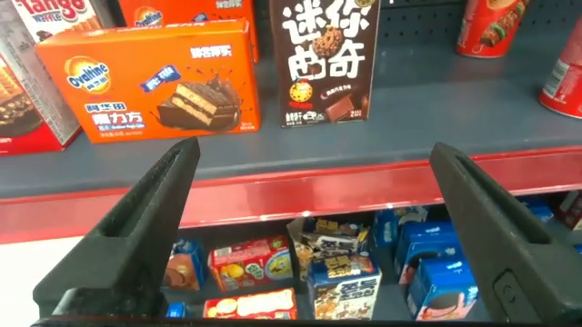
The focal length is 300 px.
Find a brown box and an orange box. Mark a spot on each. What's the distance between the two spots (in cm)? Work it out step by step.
Brown box: at (325, 59), depth ≈ 26.6 cm
Orange box: at (149, 77), depth ≈ 26.7 cm
Gap across the image ≈ 15.8 cm
Depth gap = 26.7 - 26.6 = 0.1 cm
Straight-line distance = √(gap across the image² + depth gap²) = √(15.8² + 0.1²) = 15.8 cm
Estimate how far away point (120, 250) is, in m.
0.07
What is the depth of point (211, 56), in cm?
26.0
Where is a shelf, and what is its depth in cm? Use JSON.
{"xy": [410, 104], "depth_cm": 33.3}
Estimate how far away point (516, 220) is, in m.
0.09
